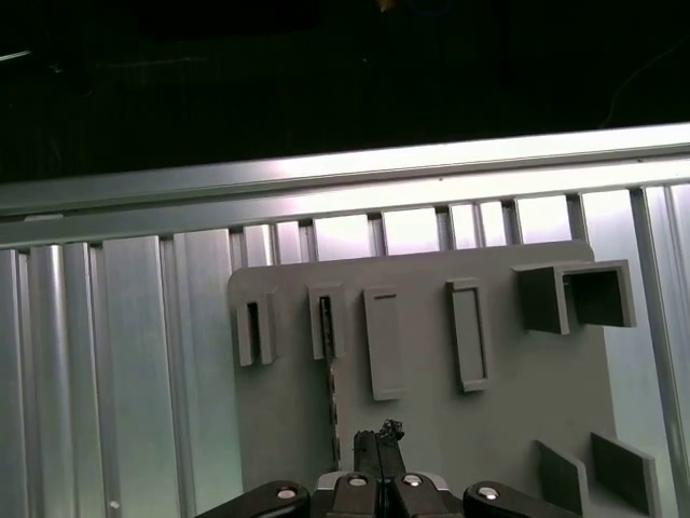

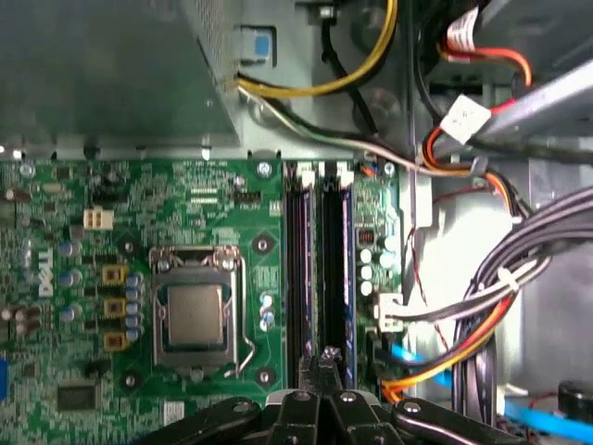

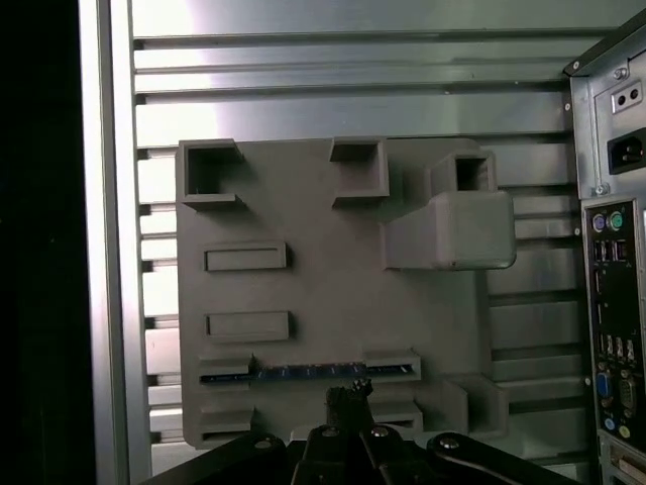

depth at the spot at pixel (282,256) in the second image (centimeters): 21.2
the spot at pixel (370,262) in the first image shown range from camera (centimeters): 23.8
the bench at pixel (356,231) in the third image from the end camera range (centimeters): 24.4
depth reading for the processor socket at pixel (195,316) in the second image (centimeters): 20.2
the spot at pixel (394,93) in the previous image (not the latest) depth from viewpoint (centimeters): 22.7
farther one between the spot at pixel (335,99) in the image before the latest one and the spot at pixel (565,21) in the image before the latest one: spot at pixel (335,99) in the image before the latest one
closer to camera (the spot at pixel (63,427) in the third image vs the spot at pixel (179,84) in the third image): spot at pixel (179,84) in the third image
